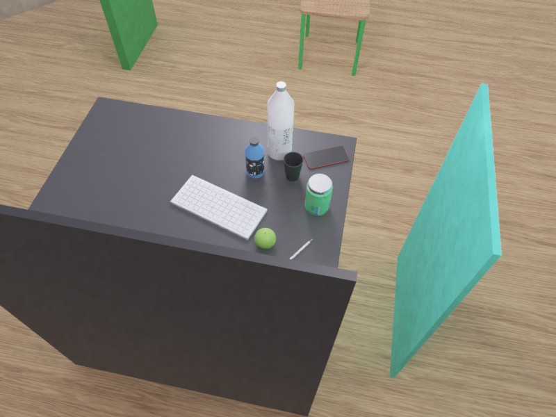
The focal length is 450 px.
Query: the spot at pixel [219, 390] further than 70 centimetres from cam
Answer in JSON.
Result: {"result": true}
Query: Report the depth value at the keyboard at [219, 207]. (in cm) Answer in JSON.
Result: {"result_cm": 151}
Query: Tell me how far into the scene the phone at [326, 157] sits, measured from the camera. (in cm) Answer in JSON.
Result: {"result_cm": 165}
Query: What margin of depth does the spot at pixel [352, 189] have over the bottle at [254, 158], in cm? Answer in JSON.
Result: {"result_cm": 111}
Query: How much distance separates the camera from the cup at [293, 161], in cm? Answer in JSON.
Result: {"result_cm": 159}
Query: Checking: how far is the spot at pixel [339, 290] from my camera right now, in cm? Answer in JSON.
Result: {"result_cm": 88}
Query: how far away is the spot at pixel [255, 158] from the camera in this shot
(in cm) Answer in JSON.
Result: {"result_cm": 152}
